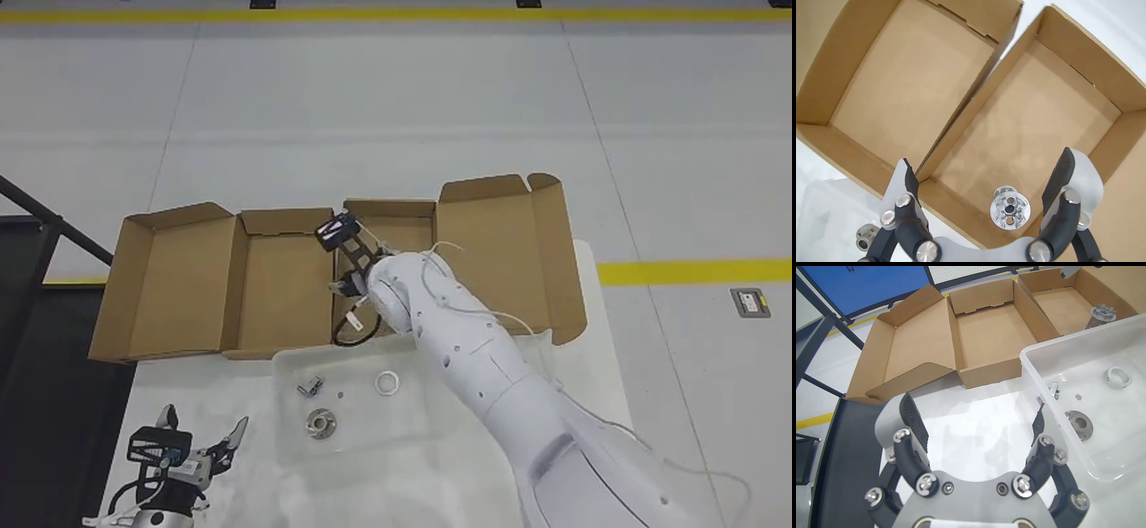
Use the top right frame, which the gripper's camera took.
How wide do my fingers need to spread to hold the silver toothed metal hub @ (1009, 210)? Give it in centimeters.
5.7 cm.
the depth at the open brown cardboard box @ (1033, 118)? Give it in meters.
0.264 m.
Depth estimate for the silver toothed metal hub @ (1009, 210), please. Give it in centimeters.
21.5 cm.
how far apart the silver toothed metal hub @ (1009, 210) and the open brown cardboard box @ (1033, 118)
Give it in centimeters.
15.3 cm.
